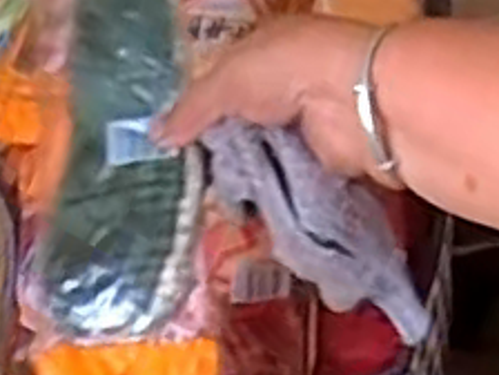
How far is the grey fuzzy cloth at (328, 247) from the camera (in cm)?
55.5
